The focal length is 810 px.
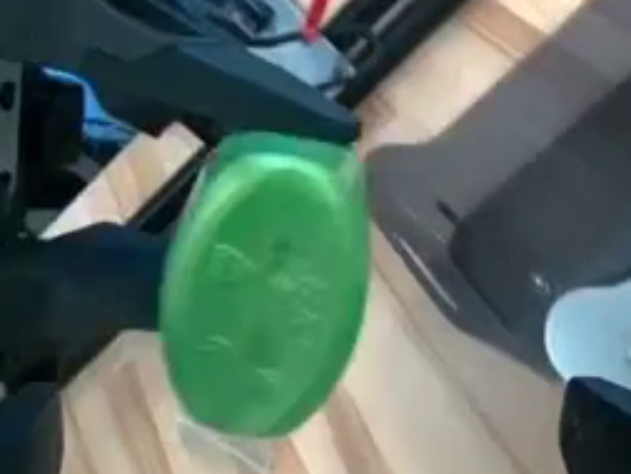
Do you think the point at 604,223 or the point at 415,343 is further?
the point at 415,343

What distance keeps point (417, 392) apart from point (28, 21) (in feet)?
1.094

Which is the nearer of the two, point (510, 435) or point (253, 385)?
point (253, 385)

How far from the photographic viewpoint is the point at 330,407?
46.5 centimetres

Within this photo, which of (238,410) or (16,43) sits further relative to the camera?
(16,43)

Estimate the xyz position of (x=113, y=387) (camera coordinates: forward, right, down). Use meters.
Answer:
(0.590, -0.151, 0.112)

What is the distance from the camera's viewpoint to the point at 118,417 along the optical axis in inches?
22.45

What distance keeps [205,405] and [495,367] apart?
0.333 metres

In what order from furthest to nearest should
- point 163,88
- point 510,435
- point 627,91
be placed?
point 627,91 > point 510,435 > point 163,88

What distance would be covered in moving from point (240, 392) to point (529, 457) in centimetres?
31.1

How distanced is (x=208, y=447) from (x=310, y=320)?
0.426 meters

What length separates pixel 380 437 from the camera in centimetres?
43.7

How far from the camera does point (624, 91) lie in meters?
0.450

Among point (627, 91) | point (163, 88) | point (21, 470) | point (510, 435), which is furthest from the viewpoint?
point (627, 91)

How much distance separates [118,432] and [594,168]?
1.170 ft

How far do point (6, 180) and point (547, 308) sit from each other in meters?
0.220

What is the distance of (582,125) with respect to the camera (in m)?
0.455

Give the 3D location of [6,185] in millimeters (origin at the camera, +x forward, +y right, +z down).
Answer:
(180, -70, -12)

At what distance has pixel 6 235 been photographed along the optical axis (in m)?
0.182

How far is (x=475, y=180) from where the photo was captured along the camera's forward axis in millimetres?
477

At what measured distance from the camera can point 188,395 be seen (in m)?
0.105

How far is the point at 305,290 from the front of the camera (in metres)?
0.103

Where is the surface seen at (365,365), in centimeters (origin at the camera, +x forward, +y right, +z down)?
(46.6, 2.8, 7.4)
